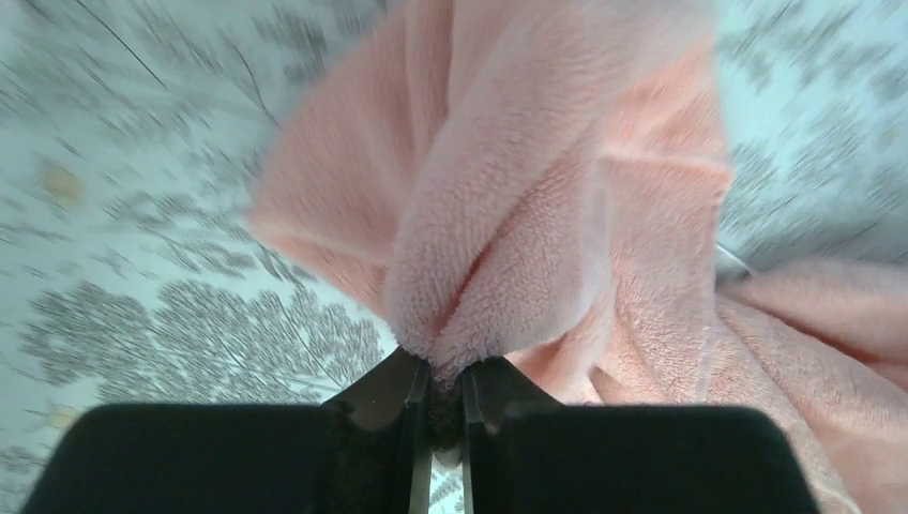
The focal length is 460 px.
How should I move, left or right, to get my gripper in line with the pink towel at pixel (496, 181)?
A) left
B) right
B
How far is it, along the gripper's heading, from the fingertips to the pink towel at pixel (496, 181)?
0.009 metres
